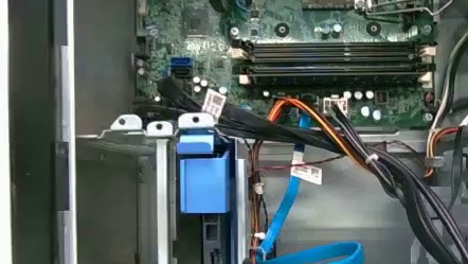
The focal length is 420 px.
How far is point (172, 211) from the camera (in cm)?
20.9
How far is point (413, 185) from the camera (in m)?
0.268
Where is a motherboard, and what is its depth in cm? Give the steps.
Position in the image: (255, 12)
Opposite edges: (137, 25), (434, 25)
Size in pixels = 434 - 137 = 297 px
True size ≈ 24.3 cm
Distance = focal length * true size / size in pixels = 420 * 24.3 / 297 = 34.4 cm
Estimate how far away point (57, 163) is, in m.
0.191
